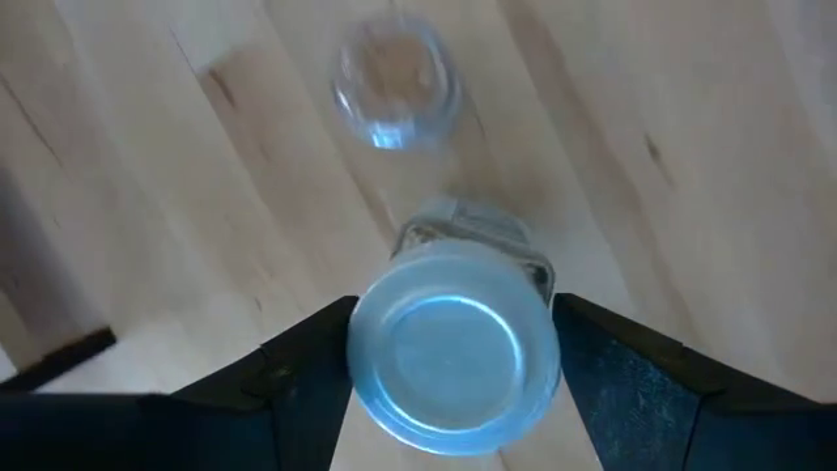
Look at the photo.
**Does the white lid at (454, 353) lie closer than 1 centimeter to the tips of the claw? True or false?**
false

